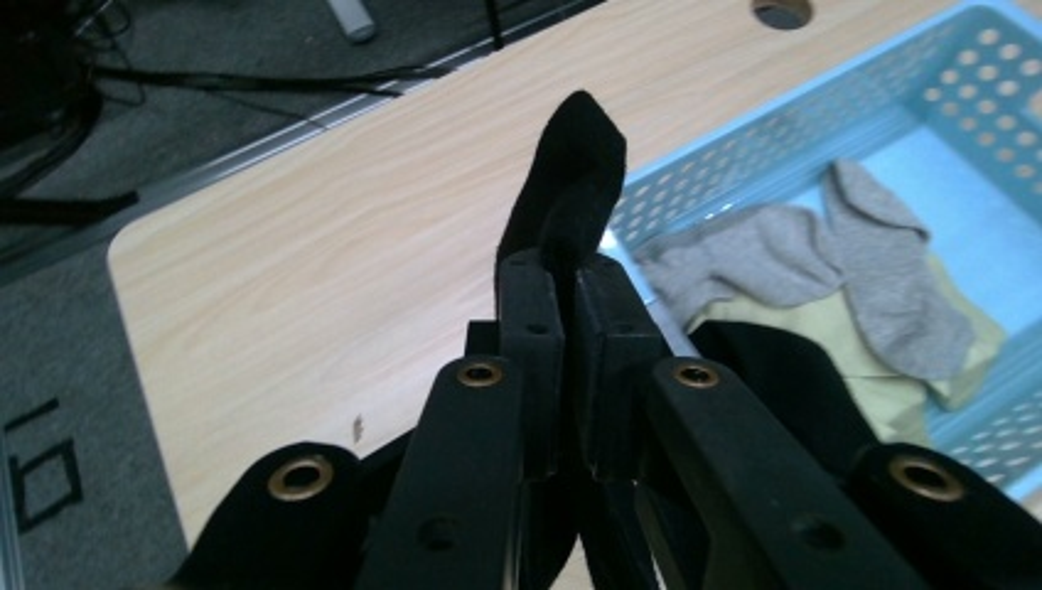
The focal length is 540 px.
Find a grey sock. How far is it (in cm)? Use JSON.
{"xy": [917, 333], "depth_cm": 30.2}
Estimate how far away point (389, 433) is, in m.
0.32
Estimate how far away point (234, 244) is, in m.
0.38
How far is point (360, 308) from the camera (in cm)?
35.2
